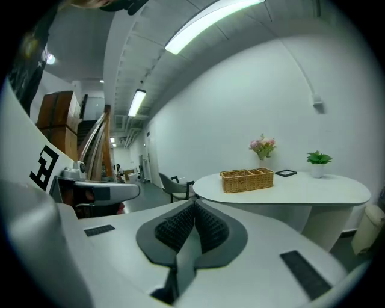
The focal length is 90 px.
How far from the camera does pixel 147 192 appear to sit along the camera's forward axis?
255.1cm

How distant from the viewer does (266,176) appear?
1.468 feet

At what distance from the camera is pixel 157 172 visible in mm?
2894

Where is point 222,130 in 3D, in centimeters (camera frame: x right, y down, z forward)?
(35.5, -29.7, 106.8)

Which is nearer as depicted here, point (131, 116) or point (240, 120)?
point (240, 120)

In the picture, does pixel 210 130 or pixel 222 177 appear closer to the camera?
pixel 222 177

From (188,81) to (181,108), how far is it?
54.2cm

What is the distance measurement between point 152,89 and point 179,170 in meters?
2.246

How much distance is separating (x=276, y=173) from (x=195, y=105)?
1.398 meters

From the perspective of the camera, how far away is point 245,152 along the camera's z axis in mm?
896

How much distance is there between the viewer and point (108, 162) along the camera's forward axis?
173.1 cm

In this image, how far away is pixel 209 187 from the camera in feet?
2.077

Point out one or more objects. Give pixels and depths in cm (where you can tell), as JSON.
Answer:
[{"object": "tan rectangular wicker box", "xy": [247, 179], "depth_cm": 46.8}, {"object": "curved white worktop", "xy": [313, 191]}]

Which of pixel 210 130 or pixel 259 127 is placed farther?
pixel 210 130

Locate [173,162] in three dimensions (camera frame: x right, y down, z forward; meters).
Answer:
(-0.451, 0.170, 1.996)

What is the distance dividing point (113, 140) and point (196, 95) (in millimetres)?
5130

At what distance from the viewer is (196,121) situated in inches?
53.85

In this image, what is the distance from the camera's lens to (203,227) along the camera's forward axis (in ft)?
0.271
